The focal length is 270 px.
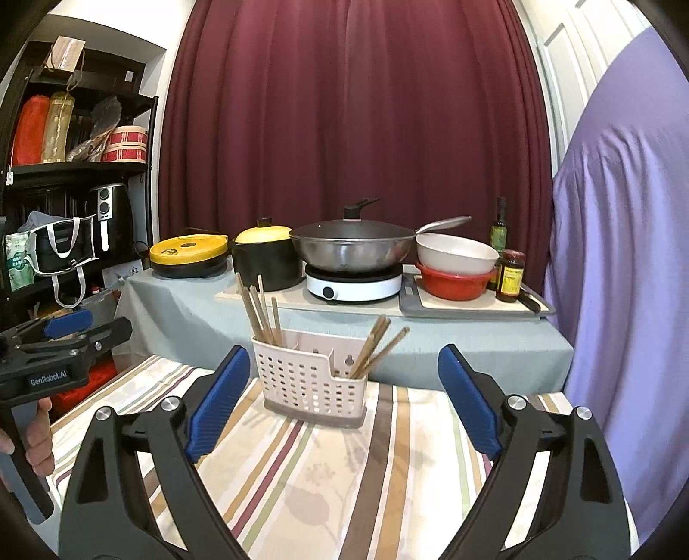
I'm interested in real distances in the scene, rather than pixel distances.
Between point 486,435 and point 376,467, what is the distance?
0.33 metres

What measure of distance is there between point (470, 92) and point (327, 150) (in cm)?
64.1

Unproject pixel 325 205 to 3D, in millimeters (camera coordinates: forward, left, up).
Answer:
(1060, 83, 299)

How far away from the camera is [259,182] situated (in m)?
1.06

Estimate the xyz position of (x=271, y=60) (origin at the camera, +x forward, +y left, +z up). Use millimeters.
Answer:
(876, 338, 994)

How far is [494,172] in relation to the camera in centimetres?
84.5

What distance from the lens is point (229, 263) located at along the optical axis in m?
0.95

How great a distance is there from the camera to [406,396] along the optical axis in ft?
1.55

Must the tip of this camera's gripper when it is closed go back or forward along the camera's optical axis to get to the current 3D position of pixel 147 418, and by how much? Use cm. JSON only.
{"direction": "back", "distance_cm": 6.7}

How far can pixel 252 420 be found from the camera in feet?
1.31

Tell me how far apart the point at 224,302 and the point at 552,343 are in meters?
0.83

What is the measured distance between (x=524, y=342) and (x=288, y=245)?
0.64 metres

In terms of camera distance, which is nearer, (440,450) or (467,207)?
(440,450)

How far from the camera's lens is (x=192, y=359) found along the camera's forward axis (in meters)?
0.66

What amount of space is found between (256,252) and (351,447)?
1.739 ft

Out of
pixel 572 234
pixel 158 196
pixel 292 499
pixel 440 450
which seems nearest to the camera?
pixel 292 499

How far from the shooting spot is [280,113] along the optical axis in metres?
0.94

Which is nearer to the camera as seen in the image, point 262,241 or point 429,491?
point 429,491

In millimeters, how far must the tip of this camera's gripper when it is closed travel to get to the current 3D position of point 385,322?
165

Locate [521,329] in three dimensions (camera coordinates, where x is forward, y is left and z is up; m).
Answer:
(0.512, -0.409, -0.120)

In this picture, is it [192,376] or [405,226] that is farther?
[405,226]

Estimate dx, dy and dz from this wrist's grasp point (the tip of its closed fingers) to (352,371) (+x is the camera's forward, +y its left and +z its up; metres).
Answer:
(0.236, -0.009, -0.096)

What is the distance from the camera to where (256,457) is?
0.32 meters

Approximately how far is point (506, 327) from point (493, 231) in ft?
0.90

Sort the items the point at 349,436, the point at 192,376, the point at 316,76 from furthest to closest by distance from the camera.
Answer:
the point at 316,76 → the point at 192,376 → the point at 349,436

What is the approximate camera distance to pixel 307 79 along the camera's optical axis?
0.87 metres

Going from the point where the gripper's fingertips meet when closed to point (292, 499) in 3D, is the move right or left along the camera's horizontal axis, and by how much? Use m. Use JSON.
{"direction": "left", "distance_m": 0.070}
